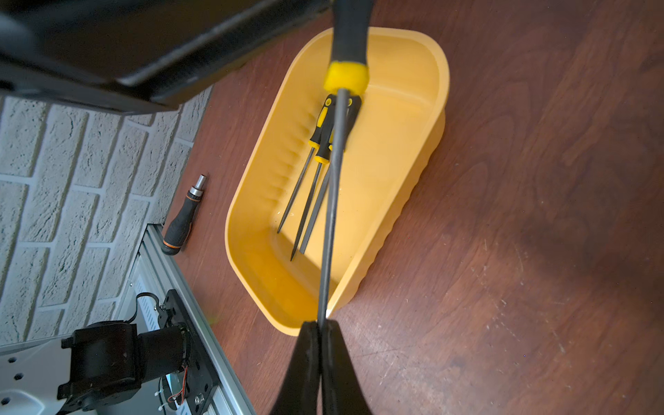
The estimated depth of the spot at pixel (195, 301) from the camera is 40.2 centimetres.
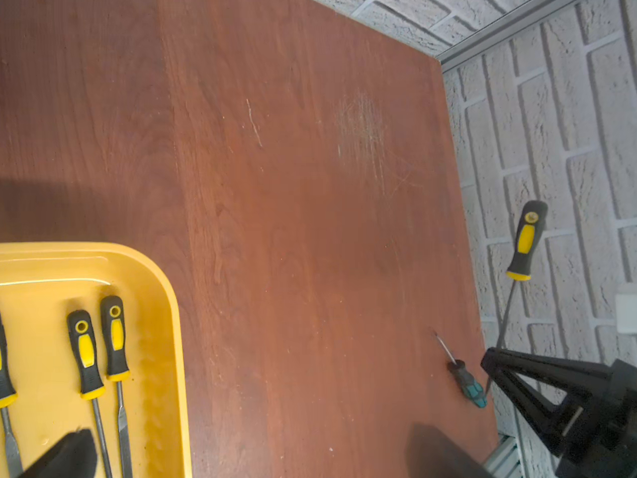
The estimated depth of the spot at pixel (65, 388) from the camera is 21.9 centimetres.
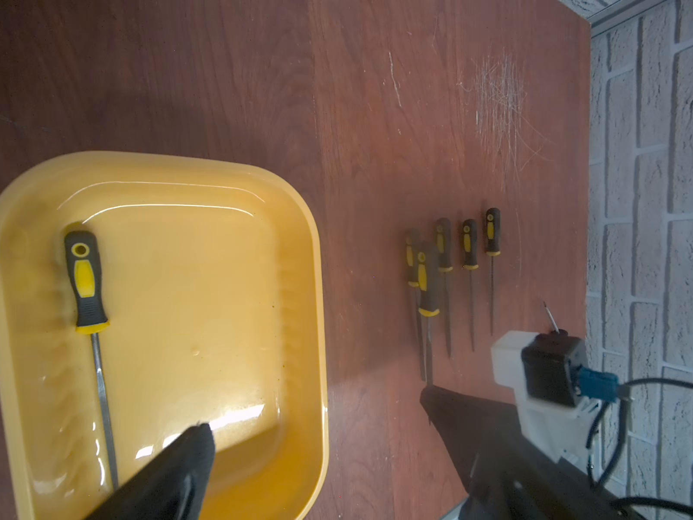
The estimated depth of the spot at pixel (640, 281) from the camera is 55.8 centimetres.
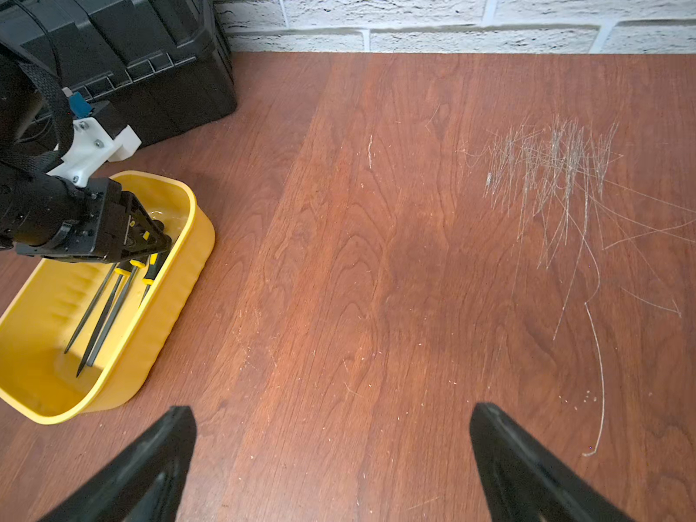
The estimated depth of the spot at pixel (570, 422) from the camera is 24.3 centimetres.
